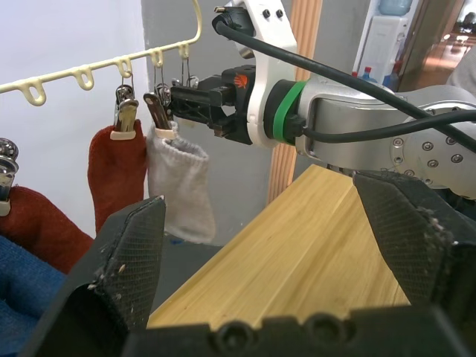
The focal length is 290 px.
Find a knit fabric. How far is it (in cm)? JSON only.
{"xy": [117, 161], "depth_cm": 26.3}
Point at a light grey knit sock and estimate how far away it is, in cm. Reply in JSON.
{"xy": [172, 163], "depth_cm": 26.9}
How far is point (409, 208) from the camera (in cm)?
7.3
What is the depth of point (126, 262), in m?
0.071
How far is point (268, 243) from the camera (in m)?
0.440
